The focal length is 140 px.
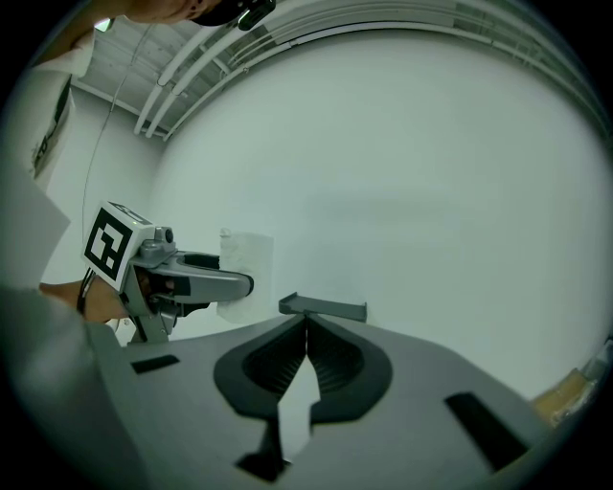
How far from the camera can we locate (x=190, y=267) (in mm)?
118

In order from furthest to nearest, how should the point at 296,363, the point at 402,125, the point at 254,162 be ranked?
the point at 254,162
the point at 402,125
the point at 296,363

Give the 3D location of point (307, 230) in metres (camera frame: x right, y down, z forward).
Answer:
(0.002, -0.031, 0.359)

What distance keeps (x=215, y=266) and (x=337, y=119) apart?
51.1 cm

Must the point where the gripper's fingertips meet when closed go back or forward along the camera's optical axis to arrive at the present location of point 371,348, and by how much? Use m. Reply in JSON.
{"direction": "back", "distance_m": 0.054}

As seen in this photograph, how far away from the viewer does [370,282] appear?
0.291 meters

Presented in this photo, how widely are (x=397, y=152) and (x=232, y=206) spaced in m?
0.538

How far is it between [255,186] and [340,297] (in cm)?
42.0

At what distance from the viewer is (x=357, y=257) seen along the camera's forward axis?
1.008ft

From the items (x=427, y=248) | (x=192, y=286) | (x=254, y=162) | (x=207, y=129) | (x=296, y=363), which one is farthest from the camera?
(x=207, y=129)

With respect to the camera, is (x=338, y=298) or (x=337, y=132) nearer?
(x=338, y=298)

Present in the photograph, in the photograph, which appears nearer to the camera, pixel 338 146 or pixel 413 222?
pixel 413 222

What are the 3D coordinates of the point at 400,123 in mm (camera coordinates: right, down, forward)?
(262, -332, 293)

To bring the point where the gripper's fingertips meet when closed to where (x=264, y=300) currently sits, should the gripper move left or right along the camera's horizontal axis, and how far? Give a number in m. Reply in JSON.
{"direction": "left", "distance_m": 0.040}

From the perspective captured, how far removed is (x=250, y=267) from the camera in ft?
0.471

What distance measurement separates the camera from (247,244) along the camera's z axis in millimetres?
144

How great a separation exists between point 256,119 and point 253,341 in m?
0.780

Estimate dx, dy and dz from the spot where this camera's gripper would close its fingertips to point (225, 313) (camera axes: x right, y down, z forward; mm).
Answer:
(-82, 25, 31)

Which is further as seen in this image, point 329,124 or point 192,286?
point 329,124

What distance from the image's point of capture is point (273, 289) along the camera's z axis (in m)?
0.377

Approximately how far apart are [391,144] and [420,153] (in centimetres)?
7.7

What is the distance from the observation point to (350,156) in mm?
340

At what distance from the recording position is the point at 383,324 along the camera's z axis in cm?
26.8

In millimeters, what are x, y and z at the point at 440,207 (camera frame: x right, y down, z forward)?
(296, -79, 249)

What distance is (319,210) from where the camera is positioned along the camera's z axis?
0.354 metres

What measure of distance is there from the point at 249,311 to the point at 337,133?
0.475 meters

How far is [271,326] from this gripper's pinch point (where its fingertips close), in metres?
0.031
